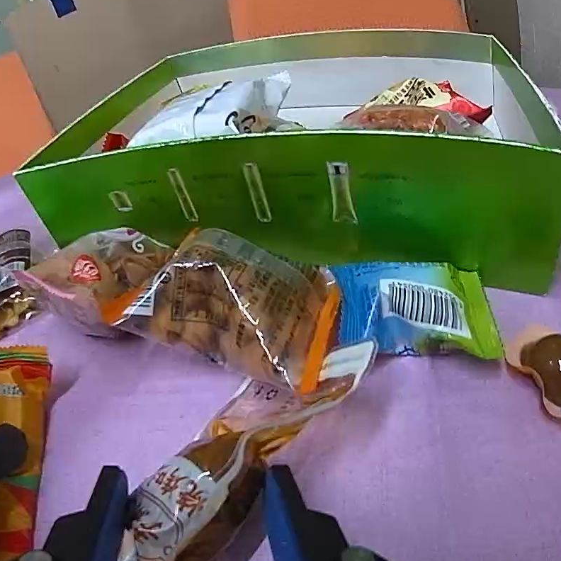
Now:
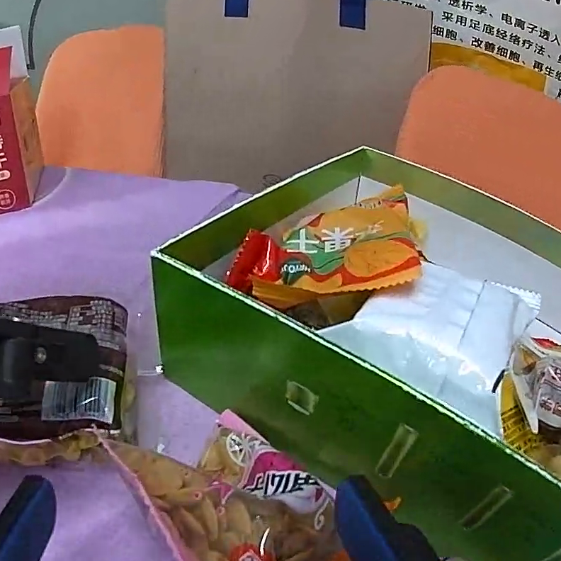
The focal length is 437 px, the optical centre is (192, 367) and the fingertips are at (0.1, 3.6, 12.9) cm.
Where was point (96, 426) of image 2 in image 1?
[19, 290]
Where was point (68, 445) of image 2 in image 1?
[7, 313]
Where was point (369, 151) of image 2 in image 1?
[174, 56]
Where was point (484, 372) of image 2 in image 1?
[218, 119]
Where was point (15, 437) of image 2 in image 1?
out of view
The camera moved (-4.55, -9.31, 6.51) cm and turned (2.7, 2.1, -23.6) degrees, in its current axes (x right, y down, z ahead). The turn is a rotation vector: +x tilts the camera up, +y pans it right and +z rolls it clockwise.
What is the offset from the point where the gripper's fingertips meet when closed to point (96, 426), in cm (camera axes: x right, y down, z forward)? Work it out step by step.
In image 1: (19, 290)
Lens distortion: too large to triangulate
Depth: about 16.2 cm
Right of the camera = (x - centre x) * depth / focal length = (96 - 192) * 16.2 / 437 = -3.6 cm
Down from the camera = (y - centre y) * depth / focal length = (426 - 367) * 16.2 / 437 = 2.2 cm
From the fingertips = (right, down, depth) - fingertips = (-3.6, 2.2, 16.2) - (0.1, 3.6, 12.9) = (-3.7, -1.4, 3.3) cm
Between the fingers? no
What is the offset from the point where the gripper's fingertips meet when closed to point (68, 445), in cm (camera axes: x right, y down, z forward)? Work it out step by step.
In image 1: (7, 313)
Lens distortion: too large to triangulate
Depth: about 16.9 cm
Right of the camera: about -5.0 cm
Down from the camera: about 3.1 cm
From the fingertips = (right, down, depth) - fingertips = (-5.0, 3.1, 16.9) - (0.1, 3.6, 12.9) = (-5.1, -0.5, 4.0) cm
Between the fingers? no
